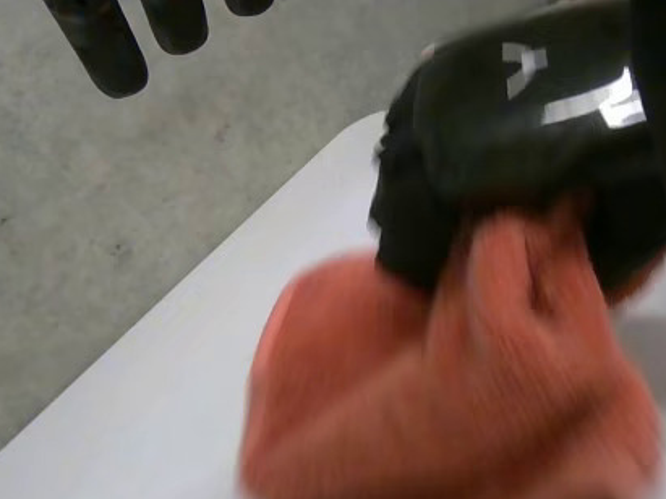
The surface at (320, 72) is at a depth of 96.5 centimetres.
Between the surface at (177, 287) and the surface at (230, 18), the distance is 36.8 centimetres.
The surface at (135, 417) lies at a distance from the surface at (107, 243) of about 24.5 centimetres.
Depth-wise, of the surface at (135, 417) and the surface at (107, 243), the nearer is the surface at (135, 417).
